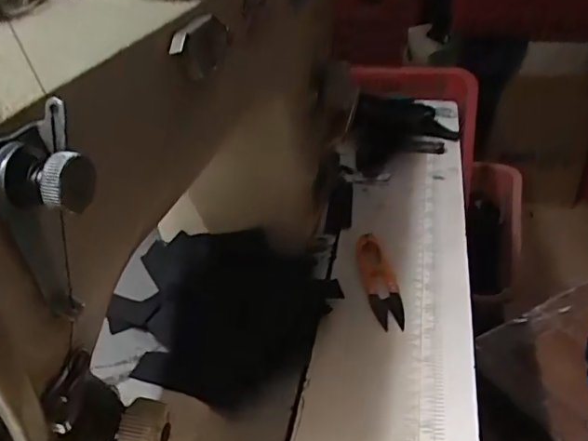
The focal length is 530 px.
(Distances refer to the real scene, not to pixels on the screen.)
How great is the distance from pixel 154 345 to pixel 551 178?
5.273 feet

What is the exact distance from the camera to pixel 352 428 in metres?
0.325

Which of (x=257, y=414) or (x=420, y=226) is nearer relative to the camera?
(x=257, y=414)

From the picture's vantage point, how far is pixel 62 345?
157 mm

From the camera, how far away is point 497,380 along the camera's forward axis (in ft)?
2.093

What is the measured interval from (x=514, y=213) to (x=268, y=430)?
761mm

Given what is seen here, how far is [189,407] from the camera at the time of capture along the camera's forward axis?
13.23 inches

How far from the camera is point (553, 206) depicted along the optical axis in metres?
1.774

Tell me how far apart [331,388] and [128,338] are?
5.91 inches

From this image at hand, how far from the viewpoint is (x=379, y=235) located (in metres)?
0.460

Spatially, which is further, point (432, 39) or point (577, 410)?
point (432, 39)

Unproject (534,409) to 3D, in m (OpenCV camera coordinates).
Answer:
(0.283, 0.223, 0.626)

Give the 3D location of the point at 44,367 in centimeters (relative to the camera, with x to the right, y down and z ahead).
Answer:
(-7.3, 4.3, 15.3)

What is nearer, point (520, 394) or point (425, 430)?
point (425, 430)

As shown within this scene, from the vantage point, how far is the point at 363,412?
0.333 m

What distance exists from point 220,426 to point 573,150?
5.424ft

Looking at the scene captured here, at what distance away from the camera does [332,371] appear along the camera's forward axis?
1.162 ft

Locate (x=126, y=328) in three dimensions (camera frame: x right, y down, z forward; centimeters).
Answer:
(-12.2, 8.0, 38.6)

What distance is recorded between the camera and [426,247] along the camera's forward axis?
457mm

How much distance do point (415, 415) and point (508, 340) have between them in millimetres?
418

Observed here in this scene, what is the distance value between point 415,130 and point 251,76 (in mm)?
288

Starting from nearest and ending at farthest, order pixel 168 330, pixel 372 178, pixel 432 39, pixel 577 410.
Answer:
pixel 168 330 < pixel 372 178 < pixel 577 410 < pixel 432 39

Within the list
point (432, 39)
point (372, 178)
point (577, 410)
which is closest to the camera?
point (372, 178)
